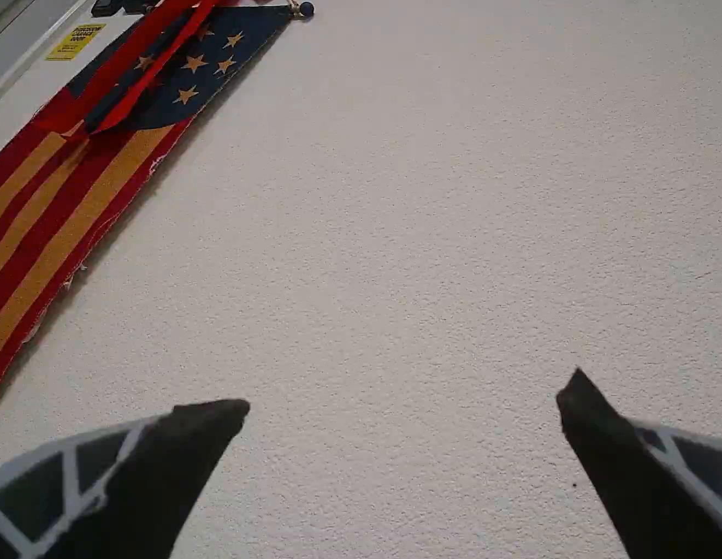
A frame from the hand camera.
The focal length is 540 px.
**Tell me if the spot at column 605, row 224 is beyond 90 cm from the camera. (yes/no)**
no

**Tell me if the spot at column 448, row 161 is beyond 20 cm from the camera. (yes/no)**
yes

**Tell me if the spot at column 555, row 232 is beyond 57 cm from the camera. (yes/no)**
no

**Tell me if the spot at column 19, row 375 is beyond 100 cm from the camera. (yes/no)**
no

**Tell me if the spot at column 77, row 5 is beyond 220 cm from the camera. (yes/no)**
no

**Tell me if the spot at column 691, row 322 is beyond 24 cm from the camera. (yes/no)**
yes

